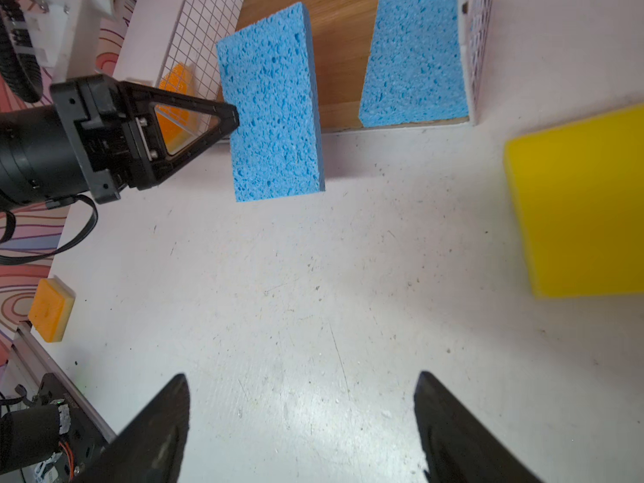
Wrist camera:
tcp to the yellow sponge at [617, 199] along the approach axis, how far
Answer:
Close to 66 millimeters.
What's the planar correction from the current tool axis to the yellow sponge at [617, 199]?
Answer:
Slide 155 millimeters right and 35 millimeters up.
